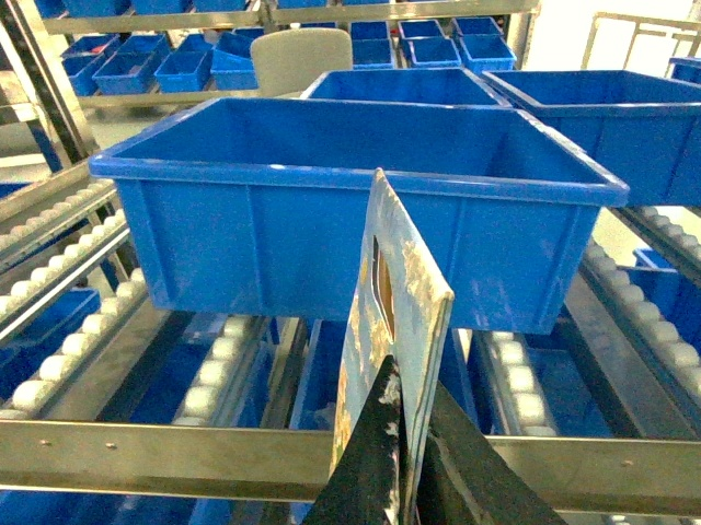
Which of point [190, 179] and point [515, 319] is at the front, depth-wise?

point [190, 179]

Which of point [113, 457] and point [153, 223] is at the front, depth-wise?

point [113, 457]

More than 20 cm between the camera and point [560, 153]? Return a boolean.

True

